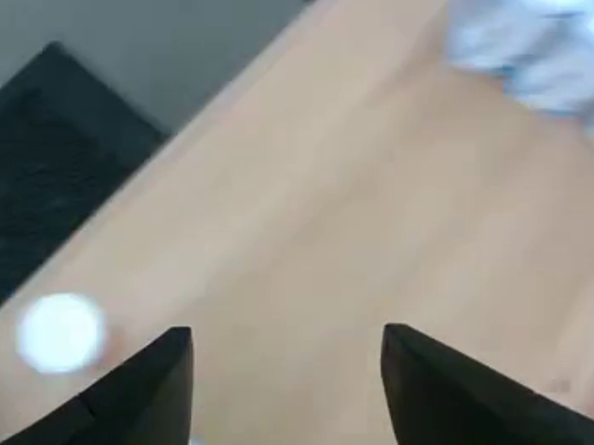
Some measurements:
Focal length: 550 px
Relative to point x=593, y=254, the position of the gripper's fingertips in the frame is lower.
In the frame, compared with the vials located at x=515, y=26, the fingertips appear lower.
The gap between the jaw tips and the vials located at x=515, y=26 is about 22.7 cm.
